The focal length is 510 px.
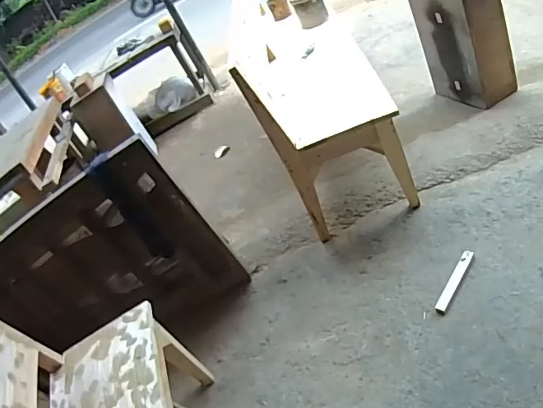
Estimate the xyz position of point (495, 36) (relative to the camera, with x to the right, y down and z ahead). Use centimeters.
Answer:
(101.1, -84.2, 219.2)

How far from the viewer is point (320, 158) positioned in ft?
6.17

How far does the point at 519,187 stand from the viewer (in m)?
1.87

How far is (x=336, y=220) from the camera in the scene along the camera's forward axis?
2.16m

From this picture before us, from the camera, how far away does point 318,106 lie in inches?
76.78

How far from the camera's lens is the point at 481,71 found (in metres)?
2.23

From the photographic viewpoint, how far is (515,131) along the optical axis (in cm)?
210.8

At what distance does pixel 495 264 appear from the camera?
5.490 ft

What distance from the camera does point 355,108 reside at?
1871 millimetres

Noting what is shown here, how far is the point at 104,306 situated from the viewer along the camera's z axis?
2051 mm
